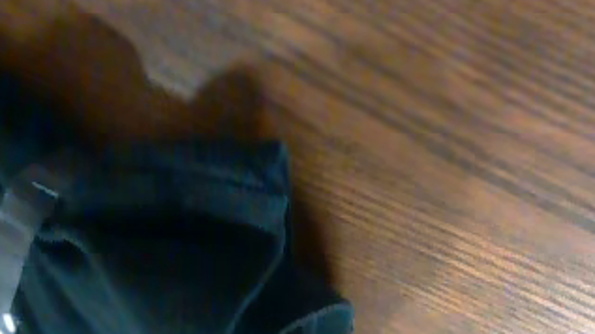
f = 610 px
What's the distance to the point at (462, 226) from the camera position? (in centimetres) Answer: 15.5
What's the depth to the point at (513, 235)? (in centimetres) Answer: 15.2
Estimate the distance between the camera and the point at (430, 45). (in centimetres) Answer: 14.4
